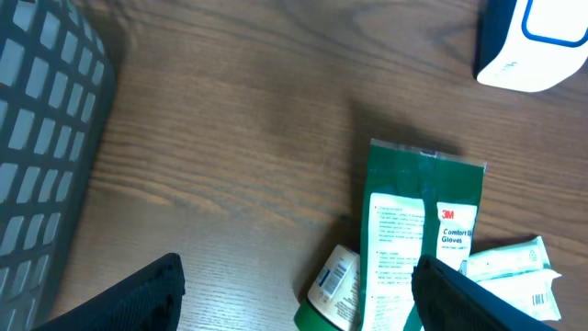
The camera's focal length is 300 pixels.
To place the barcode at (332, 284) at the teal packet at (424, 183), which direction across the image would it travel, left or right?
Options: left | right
right
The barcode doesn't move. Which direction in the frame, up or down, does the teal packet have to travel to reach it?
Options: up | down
down
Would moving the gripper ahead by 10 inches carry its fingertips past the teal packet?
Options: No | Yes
Yes
